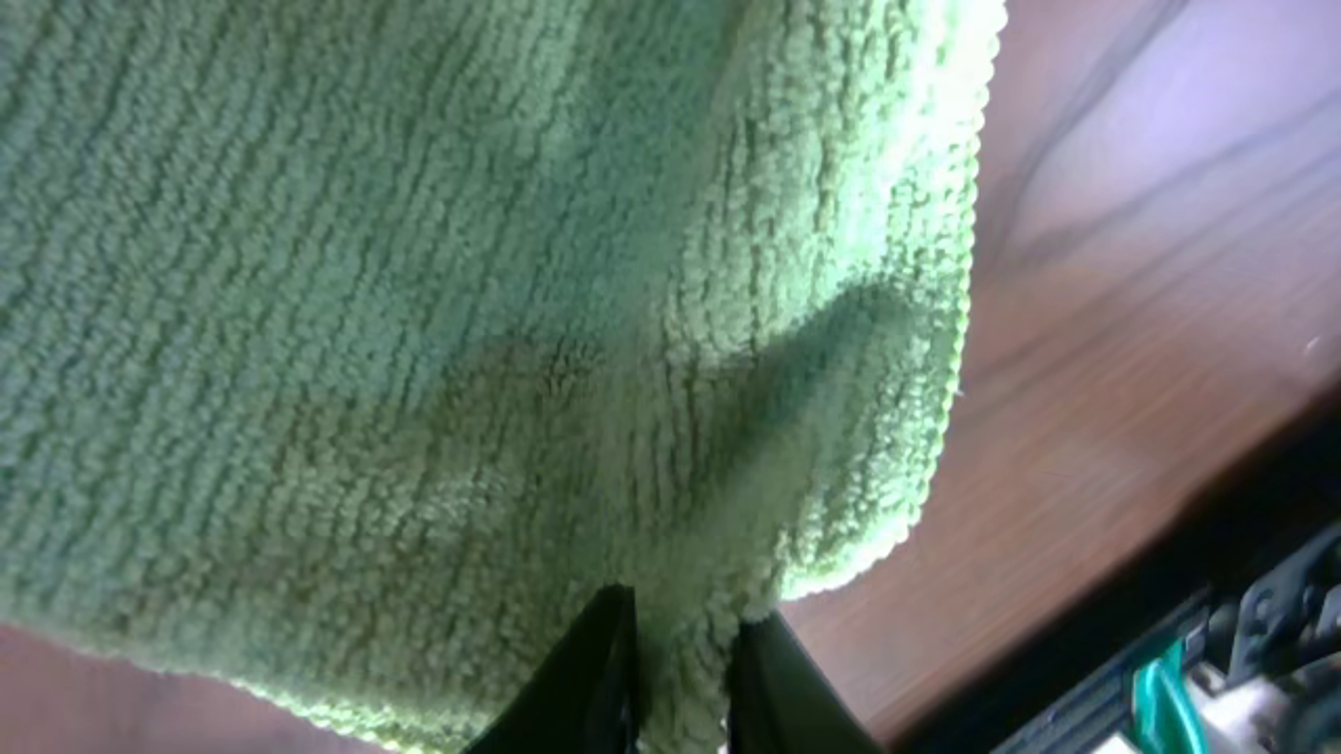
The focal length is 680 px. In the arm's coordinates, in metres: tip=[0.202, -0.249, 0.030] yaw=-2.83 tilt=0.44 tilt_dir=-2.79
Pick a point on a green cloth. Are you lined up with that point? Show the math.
Green cloth: at (487, 273)
Spot straight below the gripper: (668, 619)
Error right in the picture ≈ -0.014 m
Error up in the picture ≈ 0.042 m
Picture right, in the arm's axes = (cos(yaw), sin(yaw)) = (cos(-2.83), sin(-2.83)) = (-0.952, -0.307)
Picture up, in the arm's axes = (-sin(yaw), cos(yaw)) = (0.307, -0.952)
Move = error right * picture right + error up * picture up = -0.014 * (-0.952, -0.307) + 0.042 * (0.307, -0.952) = (0.026, -0.036) m
New position = tip + move = (0.202, -0.249) + (0.026, -0.036) = (0.228, -0.285) m
Length of the move = sqrt(0.026^2 + (-0.036)^2) = 0.044 m
Lined up (within 0.02 m)? 0.044 >= 0.02, so no
